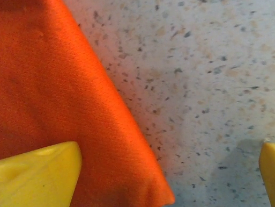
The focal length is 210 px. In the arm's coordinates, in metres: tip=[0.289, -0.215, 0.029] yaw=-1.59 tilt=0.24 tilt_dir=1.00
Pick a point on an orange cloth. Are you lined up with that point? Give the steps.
Orange cloth: at (54, 84)
Spot straight below the gripper: (175, 132)
Error right in the picture ≈ -0.057 m
Error up in the picture ≈ 0.027 m
Picture right, in the arm's axes = (cos(yaw), sin(yaw)) = (cos(-1.59), sin(-1.59)) = (-0.019, -1.000)
Picture up, in the arm's axes = (-sin(yaw), cos(yaw)) = (1.000, -0.019)
Move = error right × picture right + error up × picture up = -0.057 × (-0.019, -1.000) + 0.027 × (1.000, -0.019) = (0.028, 0.056) m
Goal = tip + move = (0.289, -0.215) + (0.028, 0.056) = (0.317, -0.159) m
Distance to move = √(0.028² + 0.056²) = 0.063 m
Lined up (within 0.02 m)? 0.063 ≥ 0.02, so no
